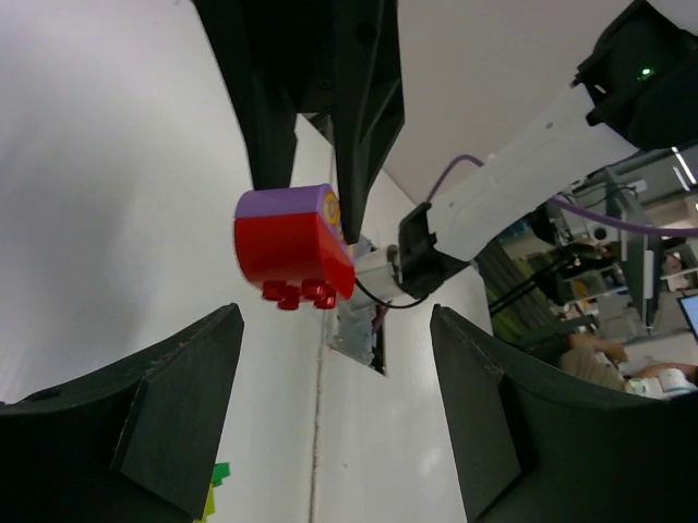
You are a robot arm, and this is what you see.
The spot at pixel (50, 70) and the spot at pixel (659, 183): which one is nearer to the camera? spot at pixel (50, 70)
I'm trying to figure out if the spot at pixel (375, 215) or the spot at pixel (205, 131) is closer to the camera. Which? spot at pixel (205, 131)
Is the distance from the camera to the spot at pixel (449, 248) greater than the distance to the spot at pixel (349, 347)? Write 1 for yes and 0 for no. 0
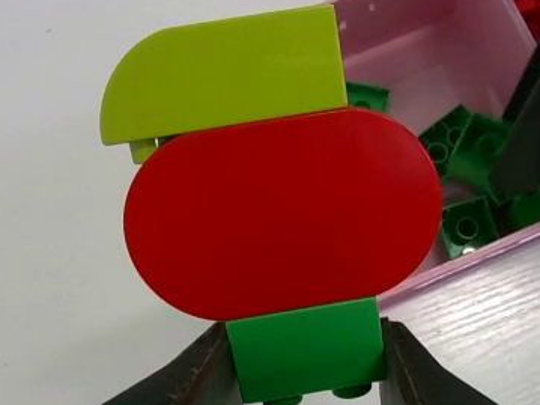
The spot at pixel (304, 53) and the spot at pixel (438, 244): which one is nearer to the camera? spot at pixel (304, 53)
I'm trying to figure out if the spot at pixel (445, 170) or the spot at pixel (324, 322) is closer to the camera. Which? spot at pixel (324, 322)
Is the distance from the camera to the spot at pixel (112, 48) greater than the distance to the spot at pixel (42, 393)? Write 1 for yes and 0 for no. 1
